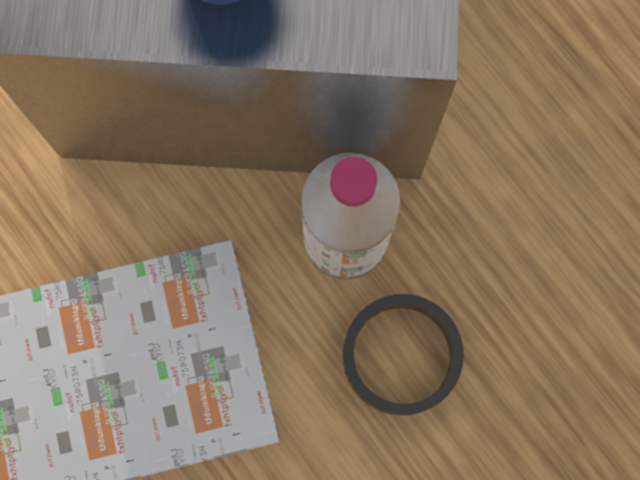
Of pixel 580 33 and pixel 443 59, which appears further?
pixel 580 33

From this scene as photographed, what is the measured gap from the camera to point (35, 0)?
657mm

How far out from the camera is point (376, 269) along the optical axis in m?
0.86

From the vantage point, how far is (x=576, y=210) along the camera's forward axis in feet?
2.86

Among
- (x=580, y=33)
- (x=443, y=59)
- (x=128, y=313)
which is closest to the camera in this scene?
(x=443, y=59)

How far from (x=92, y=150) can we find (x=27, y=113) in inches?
3.60

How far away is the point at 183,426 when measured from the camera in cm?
82.0

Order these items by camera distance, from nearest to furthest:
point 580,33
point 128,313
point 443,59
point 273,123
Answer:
1. point 443,59
2. point 273,123
3. point 128,313
4. point 580,33

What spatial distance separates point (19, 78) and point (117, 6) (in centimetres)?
8.8

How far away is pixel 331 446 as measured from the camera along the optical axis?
0.83 meters

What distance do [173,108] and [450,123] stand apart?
257mm

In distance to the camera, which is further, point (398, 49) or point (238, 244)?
point (238, 244)

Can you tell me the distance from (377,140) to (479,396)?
22.0 centimetres

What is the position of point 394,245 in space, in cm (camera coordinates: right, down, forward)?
(6.0, 0.4, 86.4)

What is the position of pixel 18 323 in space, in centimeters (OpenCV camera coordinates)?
(-23.4, 6.5, 83.5)

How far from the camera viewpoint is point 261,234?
86.5 cm

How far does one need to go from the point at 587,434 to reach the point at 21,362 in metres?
0.44

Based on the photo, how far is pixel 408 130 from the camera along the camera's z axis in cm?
75.0

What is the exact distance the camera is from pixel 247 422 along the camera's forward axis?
821 mm

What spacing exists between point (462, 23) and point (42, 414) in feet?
1.52

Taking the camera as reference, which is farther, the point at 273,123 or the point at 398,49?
the point at 273,123

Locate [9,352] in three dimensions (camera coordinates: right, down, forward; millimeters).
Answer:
(-240, 87, 831)

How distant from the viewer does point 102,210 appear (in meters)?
0.87
